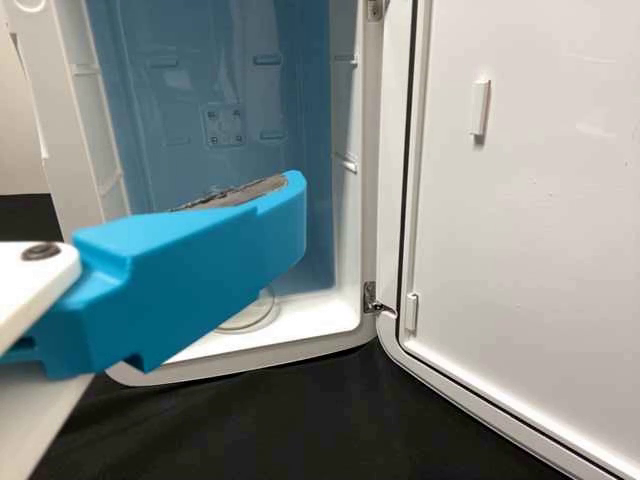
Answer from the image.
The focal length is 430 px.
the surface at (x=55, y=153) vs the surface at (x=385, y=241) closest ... The surface at (x=55, y=153).
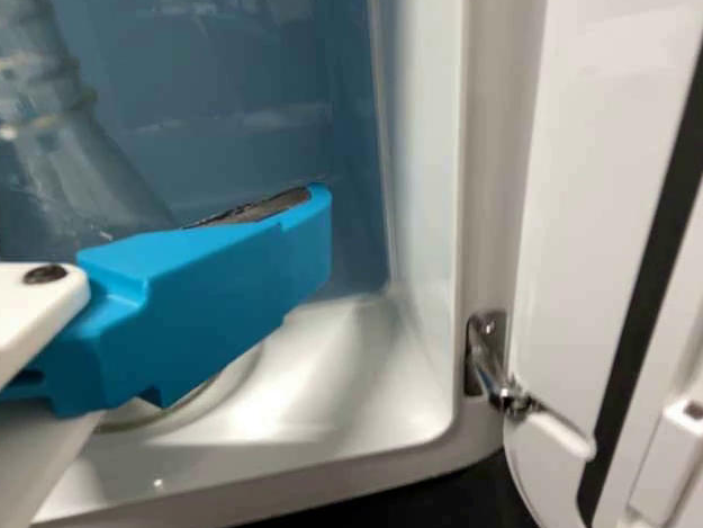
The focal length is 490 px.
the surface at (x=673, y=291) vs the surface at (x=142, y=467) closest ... The surface at (x=673, y=291).
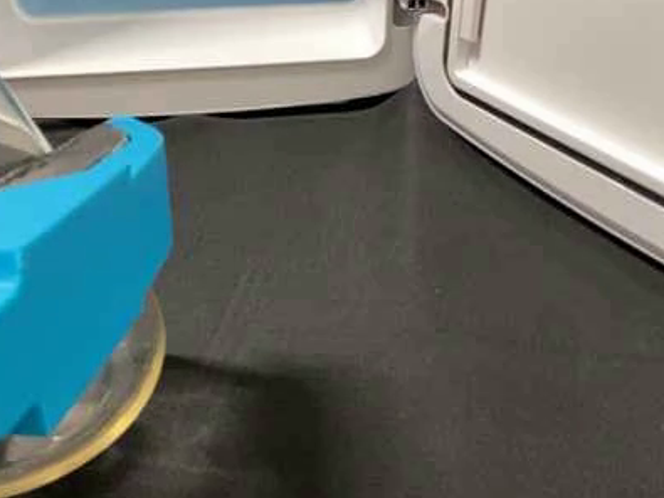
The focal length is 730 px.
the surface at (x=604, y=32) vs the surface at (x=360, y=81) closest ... The surface at (x=604, y=32).
